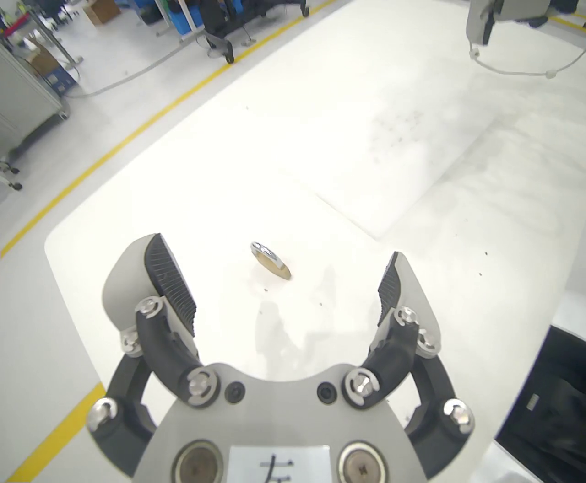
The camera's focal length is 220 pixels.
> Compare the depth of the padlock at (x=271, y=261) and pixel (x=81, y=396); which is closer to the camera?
the padlock at (x=271, y=261)
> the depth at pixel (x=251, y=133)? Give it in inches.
~14.1in
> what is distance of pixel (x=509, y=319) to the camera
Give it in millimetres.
~199mm
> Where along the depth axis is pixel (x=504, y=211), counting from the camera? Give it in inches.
~9.5in
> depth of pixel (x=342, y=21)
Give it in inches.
~18.2in
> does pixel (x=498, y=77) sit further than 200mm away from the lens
yes
